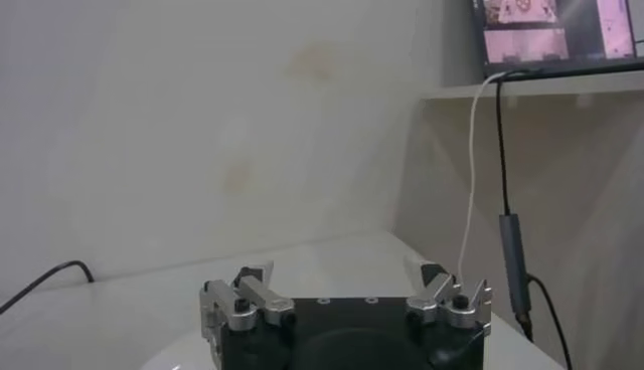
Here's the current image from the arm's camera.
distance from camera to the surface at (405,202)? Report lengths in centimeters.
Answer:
roughly 67.6 centimeters
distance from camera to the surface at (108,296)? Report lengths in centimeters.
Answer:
roughly 49.2 centimeters
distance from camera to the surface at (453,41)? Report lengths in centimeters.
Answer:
roughly 63.8 centimeters
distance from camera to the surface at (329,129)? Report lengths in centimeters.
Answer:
roughly 60.2 centimeters
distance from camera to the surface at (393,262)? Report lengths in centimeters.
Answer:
roughly 52.6 centimeters
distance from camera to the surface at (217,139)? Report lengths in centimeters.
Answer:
roughly 55.1 centimeters
